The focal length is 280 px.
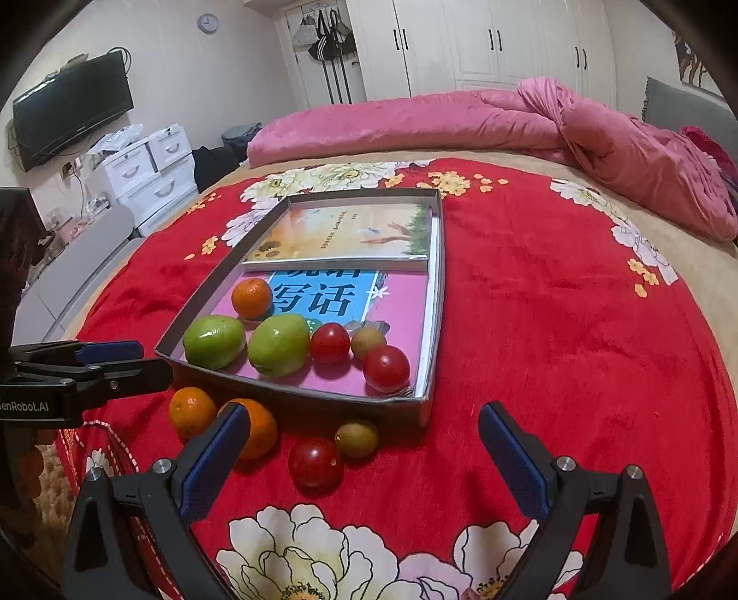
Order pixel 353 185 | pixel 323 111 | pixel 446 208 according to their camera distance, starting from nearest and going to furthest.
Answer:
pixel 446 208, pixel 353 185, pixel 323 111

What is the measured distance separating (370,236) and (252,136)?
2.167 m

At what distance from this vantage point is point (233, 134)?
5.665ft

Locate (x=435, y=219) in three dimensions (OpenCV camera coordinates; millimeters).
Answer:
(82, -122, 313)

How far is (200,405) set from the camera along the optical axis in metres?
0.172

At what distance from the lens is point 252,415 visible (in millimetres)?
158

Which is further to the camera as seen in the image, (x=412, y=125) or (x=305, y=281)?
(x=412, y=125)

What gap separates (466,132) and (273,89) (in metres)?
2.870

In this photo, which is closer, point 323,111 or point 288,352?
point 288,352

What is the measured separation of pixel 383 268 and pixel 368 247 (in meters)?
0.031

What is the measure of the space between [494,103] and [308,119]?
2.309 ft

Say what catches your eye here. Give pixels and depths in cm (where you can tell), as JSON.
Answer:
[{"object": "small brown-green fruit", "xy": [357, 438], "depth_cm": 14.9}, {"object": "grey tray", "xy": [435, 296]}, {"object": "red tomato", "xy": [316, 463], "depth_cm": 14.1}]

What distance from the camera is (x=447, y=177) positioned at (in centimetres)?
39.8

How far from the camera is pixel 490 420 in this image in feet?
0.323

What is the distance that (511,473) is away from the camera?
3.04 inches

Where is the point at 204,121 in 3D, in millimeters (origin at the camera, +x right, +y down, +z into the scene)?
(-1275, -1584, 1532)

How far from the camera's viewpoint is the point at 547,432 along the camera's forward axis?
0.137 m

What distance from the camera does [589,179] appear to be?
41.7 cm
